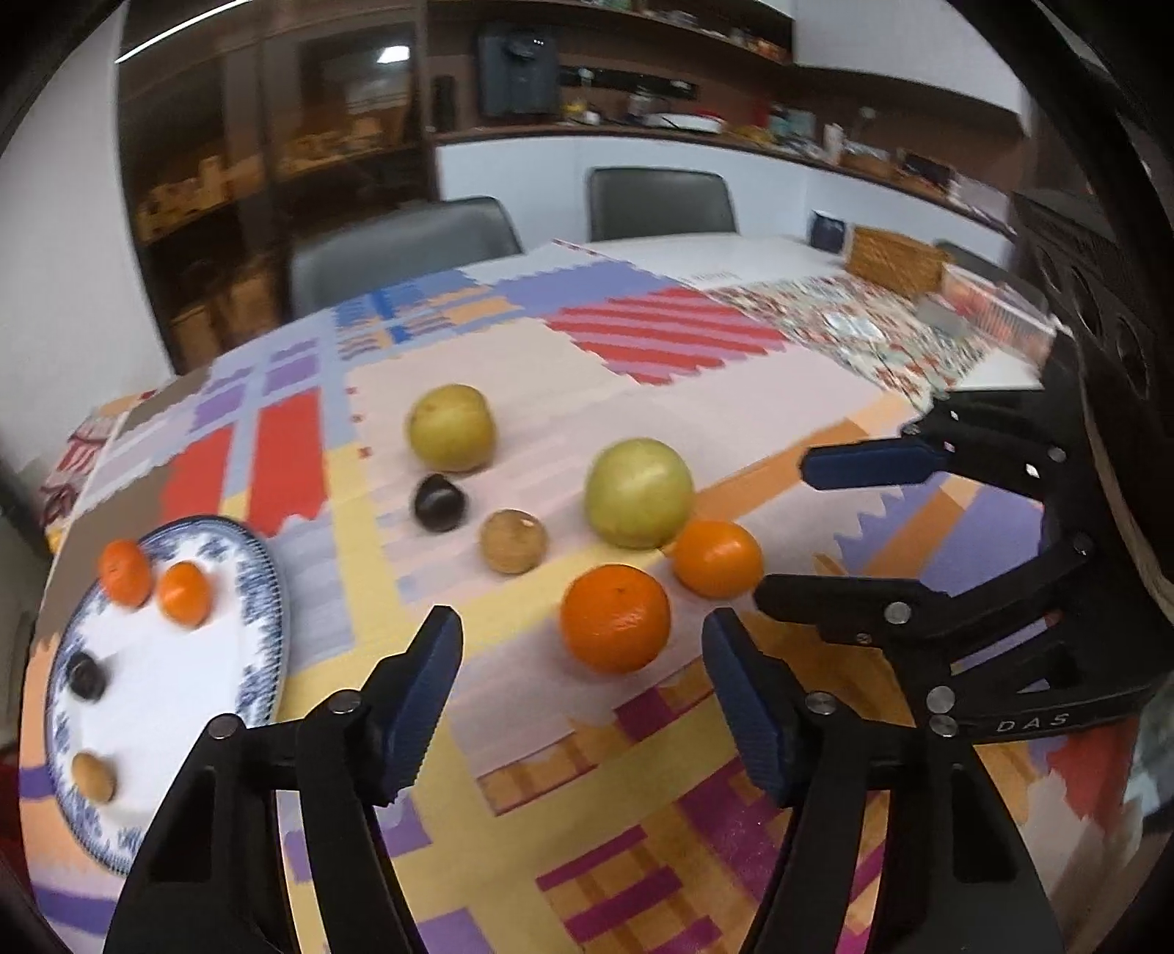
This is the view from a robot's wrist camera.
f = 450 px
Looking at this photo, is the brown fruit or the colourful patchwork cloth farther from where the picture was taken?
=> the brown fruit
Quick check: width of the dark plum?
=> around 28 mm
What's the distance from my viewpoint to the blue-rimmed white plate?
=> around 159 mm
Distance of the wicker basket from the lens?
=> around 550 mm
Measure the width of the green apple from the image.
=> around 49 mm
